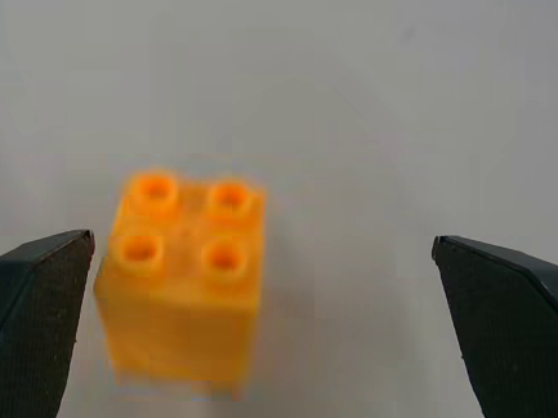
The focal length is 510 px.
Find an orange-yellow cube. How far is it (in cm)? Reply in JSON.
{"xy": [186, 280], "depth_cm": 9.7}
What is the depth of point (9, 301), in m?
0.067
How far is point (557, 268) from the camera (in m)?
0.074
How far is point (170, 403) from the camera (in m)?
0.113
